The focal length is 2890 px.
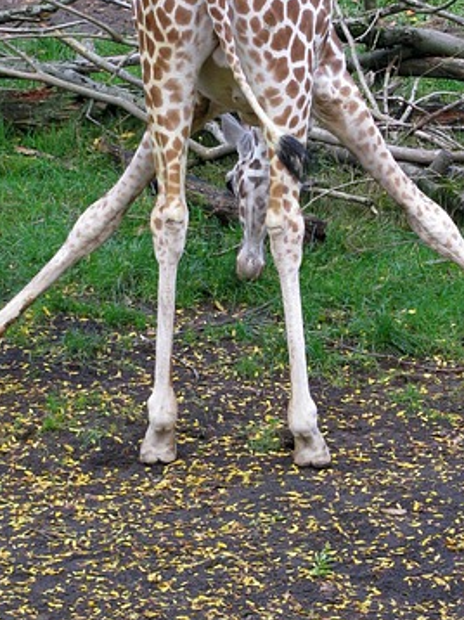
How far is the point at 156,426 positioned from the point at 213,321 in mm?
2550

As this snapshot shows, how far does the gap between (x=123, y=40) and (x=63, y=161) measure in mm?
1318

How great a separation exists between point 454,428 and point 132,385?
1353mm

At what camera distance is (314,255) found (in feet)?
43.0

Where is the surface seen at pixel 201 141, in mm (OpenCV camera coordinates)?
(-160, -893, 15263)

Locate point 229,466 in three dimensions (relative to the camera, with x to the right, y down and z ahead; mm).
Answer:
(-8, 515, 9504)

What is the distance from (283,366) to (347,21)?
3465 millimetres

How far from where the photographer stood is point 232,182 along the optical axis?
1208cm

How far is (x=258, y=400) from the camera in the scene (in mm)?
10592

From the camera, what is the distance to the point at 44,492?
9.17m

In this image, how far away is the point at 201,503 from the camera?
29.5 feet

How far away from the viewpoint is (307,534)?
8.55 metres

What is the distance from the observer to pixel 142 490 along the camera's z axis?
9.18 meters

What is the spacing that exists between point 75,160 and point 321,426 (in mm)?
5241

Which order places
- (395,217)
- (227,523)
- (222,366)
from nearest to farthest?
(227,523) < (222,366) < (395,217)

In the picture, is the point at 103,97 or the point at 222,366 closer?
the point at 222,366

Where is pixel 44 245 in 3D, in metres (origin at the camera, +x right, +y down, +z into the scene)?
(-0.85, -0.29, 13.00)

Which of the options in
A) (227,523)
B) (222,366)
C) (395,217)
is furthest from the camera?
(395,217)

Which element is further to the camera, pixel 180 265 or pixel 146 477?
pixel 180 265

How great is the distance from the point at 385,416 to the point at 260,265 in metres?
1.41

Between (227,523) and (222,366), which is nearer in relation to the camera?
(227,523)

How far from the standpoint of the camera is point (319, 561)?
8203 mm

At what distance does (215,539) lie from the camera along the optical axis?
849 centimetres
